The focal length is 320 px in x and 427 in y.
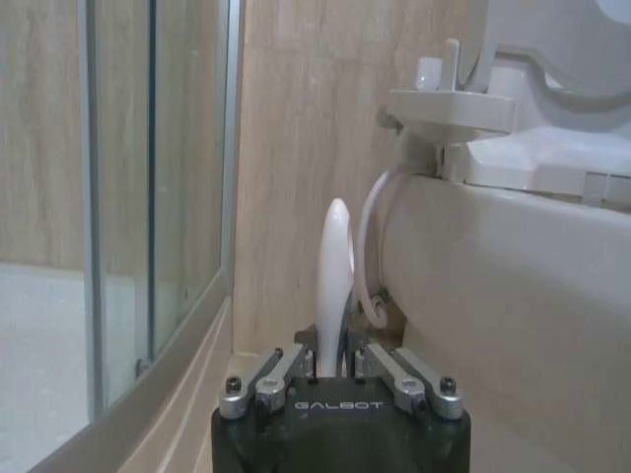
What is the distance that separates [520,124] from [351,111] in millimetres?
382

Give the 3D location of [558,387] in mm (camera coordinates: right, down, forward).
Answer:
(225, 105, 297)

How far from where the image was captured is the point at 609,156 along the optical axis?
44.3 cm

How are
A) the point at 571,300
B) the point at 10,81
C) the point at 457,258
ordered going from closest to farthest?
the point at 571,300 < the point at 457,258 < the point at 10,81

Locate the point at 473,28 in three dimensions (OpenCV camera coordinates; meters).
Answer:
(0.222, -0.231, 0.456)

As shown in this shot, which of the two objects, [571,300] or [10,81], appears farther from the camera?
[10,81]

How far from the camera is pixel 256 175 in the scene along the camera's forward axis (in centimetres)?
76.7

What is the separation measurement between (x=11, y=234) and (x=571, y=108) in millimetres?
1122

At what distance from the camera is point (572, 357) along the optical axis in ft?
0.94

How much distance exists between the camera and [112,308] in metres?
0.35

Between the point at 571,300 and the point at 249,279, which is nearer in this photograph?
the point at 571,300

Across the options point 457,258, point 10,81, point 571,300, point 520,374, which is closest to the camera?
point 571,300

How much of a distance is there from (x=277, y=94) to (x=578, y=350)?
0.66 metres

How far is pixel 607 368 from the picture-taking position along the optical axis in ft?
0.86

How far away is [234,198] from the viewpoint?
770mm

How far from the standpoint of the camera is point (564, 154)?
445 mm

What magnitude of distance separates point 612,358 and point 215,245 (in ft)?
2.22

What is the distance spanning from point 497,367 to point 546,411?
0.180ft

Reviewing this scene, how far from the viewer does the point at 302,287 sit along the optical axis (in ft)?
2.62

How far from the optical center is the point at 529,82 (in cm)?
45.1

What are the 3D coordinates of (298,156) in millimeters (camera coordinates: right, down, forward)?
(-54, -151, 764)

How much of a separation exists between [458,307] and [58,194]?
849mm
